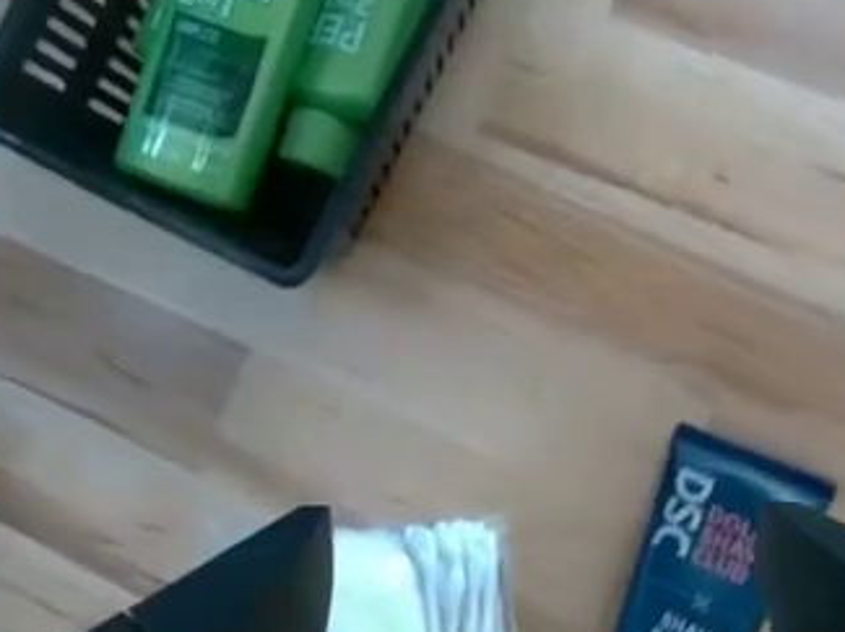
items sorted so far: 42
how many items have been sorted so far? 42 items
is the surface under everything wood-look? Yes, it looks like wood.
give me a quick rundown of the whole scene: A dark slotted basket holding green bottles sits at the upper left of a wood-grain surface. Along the bottom are a white, folded-looking item and a navy tube marked DSC, both partly out of frame. Dark gripper fingers poke in at the bottom edge.
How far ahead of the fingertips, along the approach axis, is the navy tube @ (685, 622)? 9.1 cm.
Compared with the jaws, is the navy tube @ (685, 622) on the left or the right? Right.
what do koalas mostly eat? Koalas mostly eat eucalyptus leaves.
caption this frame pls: A wrist camera looks down at a wooden surface with a dark basket of green bottles, a navy DSC tube and a white item in a clear wrapper.
